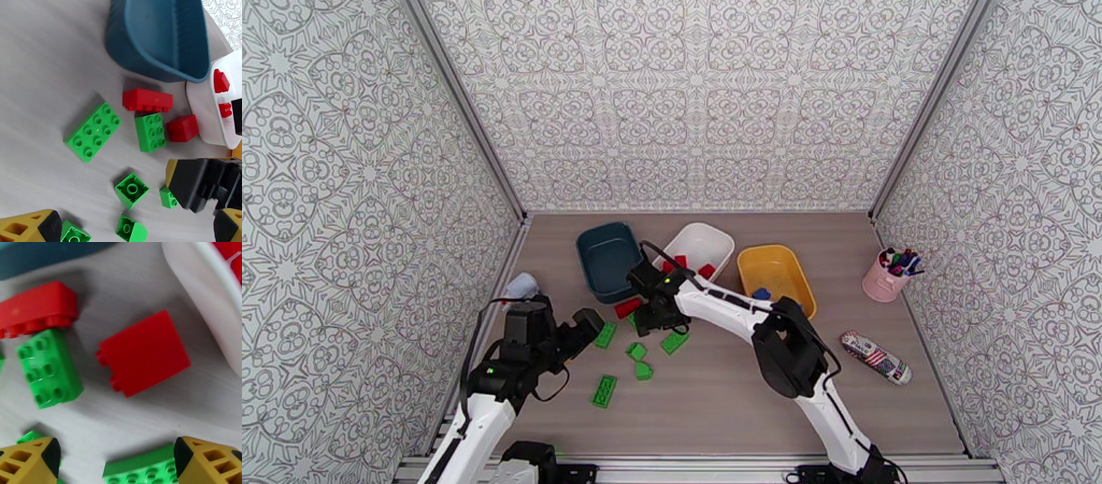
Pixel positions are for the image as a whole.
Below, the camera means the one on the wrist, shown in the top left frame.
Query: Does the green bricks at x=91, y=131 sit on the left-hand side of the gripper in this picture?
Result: yes
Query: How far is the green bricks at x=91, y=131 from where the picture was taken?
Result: 199 millimeters
